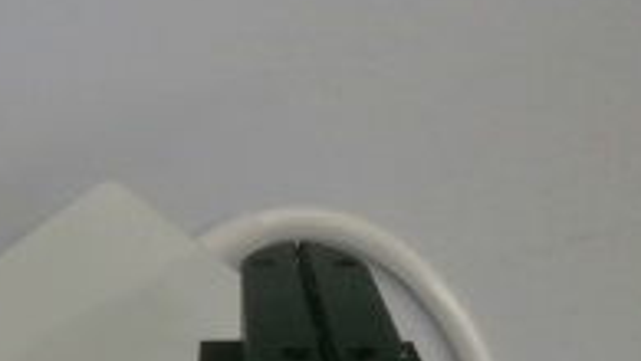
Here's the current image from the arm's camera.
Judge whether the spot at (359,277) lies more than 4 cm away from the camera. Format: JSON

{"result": true}

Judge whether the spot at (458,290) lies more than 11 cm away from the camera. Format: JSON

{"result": true}

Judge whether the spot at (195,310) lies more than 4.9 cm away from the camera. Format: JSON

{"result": true}

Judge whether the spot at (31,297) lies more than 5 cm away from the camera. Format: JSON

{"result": true}

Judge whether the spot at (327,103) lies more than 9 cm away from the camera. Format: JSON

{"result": true}

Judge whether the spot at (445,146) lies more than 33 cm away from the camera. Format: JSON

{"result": false}

